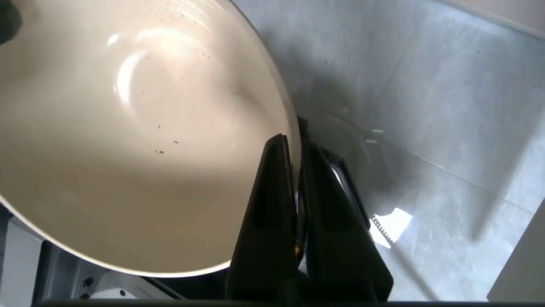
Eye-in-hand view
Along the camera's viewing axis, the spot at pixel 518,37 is 48.1 centimetres out.
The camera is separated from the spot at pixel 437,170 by 57.7 centimetres.
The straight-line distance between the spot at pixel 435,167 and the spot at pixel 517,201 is 16.1 centimetres.
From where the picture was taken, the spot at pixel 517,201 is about 54.4 centimetres away.
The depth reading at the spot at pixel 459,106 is 53.6 centimetres.
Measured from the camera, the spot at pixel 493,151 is 53.6 centimetres away.
